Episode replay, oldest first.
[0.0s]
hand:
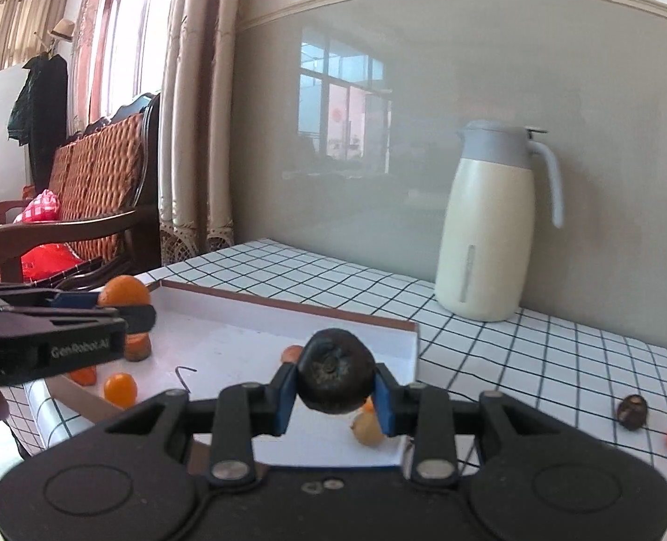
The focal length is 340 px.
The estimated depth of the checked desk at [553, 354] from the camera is 37 centimeters.
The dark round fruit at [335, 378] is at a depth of 13 centimeters.
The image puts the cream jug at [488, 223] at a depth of 42 centimeters.
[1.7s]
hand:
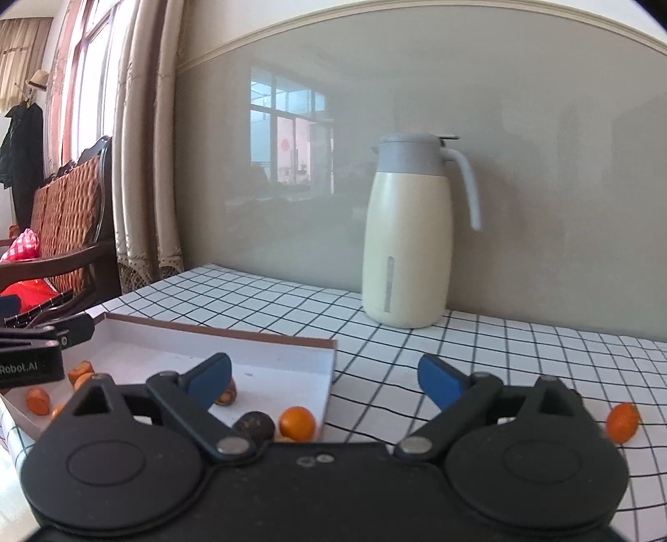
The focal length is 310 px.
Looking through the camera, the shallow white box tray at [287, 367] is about 34 centimeters away.
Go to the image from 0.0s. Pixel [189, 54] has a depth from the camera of 64 centimeters.
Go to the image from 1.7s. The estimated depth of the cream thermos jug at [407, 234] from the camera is 40 centimeters.
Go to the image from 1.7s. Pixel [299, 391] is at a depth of 31 centimeters.
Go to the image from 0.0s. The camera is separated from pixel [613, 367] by 33 centimeters.
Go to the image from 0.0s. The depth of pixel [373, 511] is 5 centimeters.
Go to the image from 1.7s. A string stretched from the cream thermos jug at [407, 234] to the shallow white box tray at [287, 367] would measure 23 centimeters.
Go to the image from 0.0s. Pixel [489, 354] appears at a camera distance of 38 centimeters.
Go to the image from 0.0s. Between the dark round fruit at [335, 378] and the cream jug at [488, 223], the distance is 36 centimeters.
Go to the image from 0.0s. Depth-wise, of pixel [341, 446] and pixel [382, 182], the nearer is pixel [341, 446].
